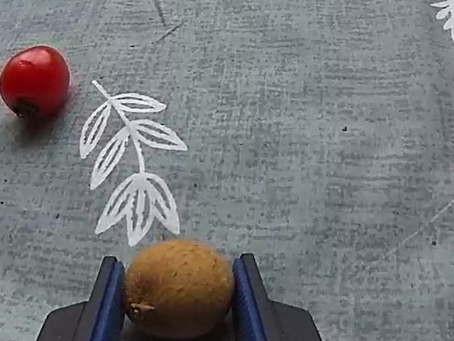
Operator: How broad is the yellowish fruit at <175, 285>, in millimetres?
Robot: 27
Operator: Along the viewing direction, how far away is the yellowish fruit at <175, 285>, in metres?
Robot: 0.109
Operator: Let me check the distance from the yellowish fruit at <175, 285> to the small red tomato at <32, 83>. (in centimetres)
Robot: 10.1
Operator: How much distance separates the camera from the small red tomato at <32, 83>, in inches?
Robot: 6.7
